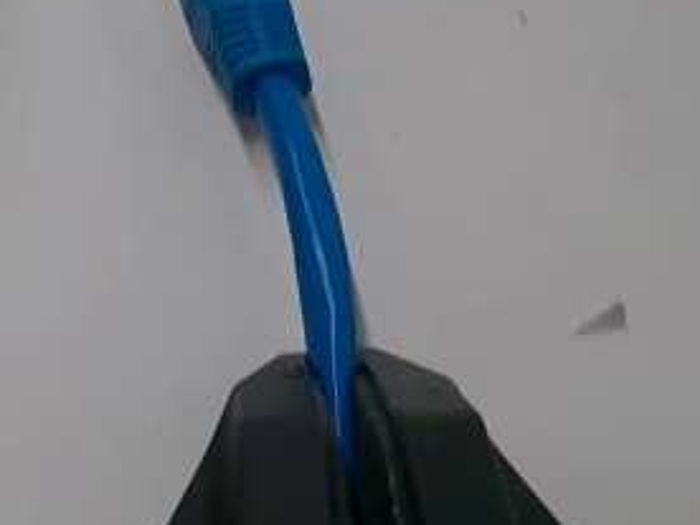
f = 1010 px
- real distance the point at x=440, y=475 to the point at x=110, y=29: 8.8 cm
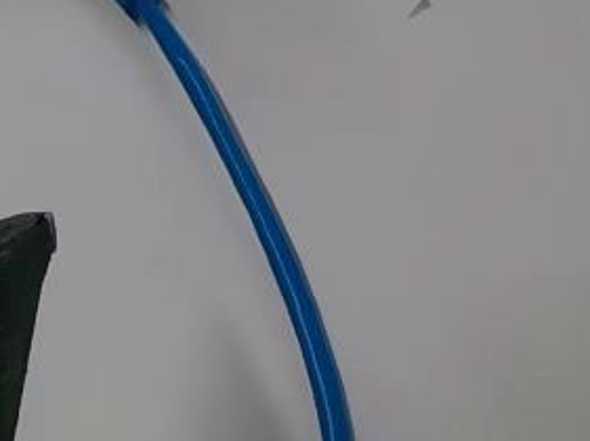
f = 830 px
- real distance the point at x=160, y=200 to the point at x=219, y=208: 1.3 cm
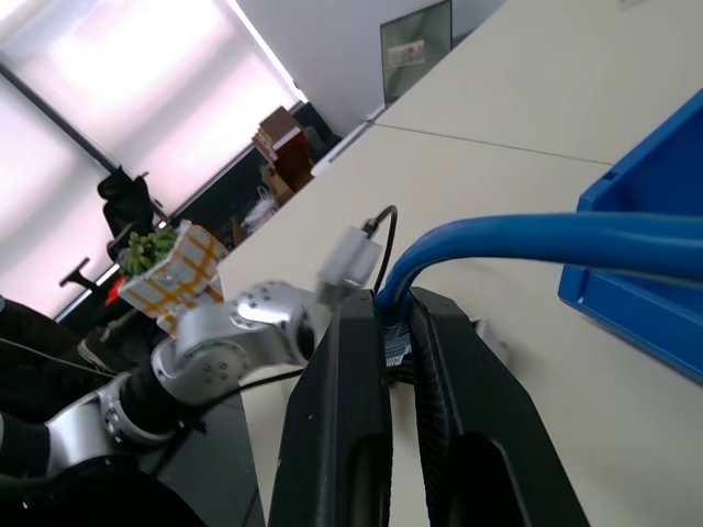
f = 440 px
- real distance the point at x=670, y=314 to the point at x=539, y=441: 18.3 cm
